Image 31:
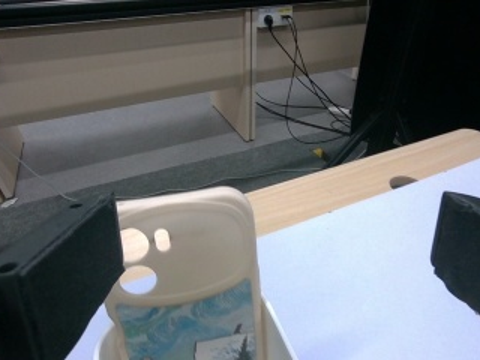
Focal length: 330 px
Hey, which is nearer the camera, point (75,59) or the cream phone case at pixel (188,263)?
cream phone case at pixel (188,263)

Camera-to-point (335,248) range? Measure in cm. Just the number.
34.9

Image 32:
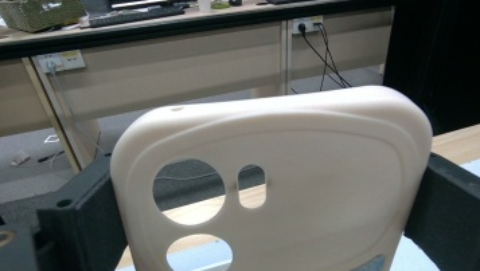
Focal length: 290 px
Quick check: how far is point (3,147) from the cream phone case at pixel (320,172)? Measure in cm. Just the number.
265.0

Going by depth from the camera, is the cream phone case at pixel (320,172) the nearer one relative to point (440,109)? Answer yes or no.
Yes

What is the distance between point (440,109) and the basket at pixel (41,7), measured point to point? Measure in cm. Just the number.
187.5

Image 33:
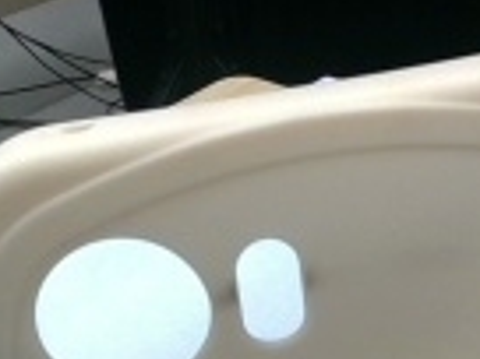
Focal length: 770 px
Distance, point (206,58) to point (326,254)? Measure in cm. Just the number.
141.3

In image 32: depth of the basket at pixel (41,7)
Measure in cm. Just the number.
131.7

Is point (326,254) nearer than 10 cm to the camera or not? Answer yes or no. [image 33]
Yes

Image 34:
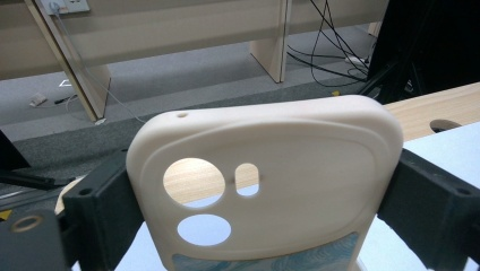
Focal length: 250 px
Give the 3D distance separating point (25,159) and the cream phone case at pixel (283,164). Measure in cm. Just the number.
160.6

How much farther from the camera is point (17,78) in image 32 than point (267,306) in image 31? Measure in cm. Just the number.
116.5

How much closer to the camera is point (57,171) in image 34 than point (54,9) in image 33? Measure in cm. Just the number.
125.5

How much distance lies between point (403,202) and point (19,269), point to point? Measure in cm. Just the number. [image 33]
4.0

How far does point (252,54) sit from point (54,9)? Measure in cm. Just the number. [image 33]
127.6

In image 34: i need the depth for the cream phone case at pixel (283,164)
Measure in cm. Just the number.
7.4

